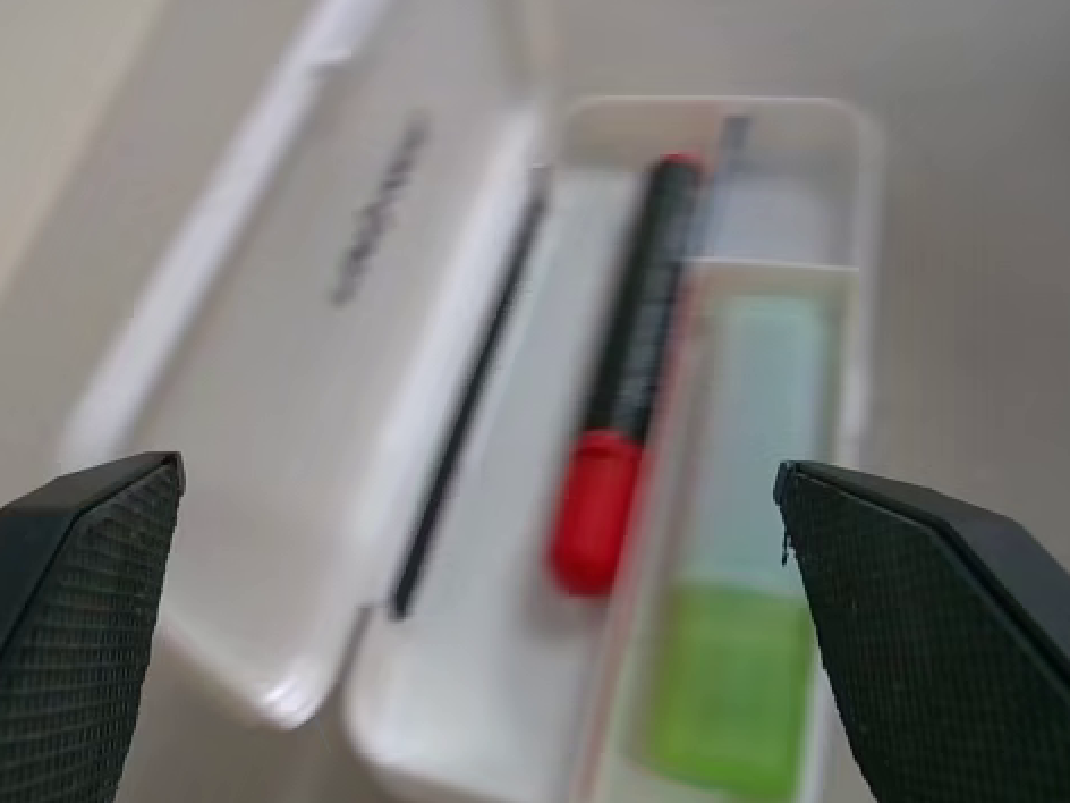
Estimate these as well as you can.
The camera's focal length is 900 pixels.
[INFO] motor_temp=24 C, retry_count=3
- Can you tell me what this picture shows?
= A blurry close-up shows an open white case holding a few items, including a black and red marker, with two dark gripper fingers at the sides.
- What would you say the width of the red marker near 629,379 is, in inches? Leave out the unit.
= 0.6
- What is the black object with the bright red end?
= It is a marker with a red cap.
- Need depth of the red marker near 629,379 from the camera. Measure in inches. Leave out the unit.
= 8.5
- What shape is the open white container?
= It is a long rectangle with rounded corners.
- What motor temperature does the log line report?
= 24 C
